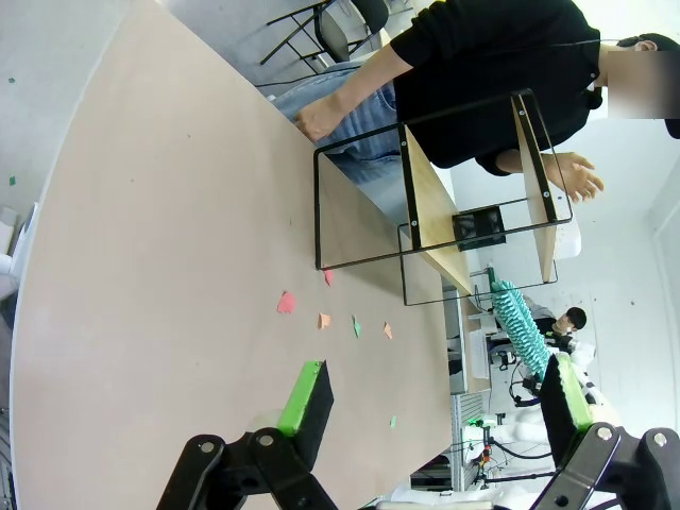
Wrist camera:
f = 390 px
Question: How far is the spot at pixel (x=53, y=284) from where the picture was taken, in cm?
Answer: 22.7 cm

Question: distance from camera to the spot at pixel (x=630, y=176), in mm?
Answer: 2356 mm

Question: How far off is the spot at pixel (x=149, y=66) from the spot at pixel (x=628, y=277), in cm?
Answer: 372.4 cm

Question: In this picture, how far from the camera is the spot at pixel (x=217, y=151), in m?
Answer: 0.416 m

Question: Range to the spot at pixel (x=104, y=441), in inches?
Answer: 9.2 in

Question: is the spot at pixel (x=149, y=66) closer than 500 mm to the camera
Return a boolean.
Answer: true

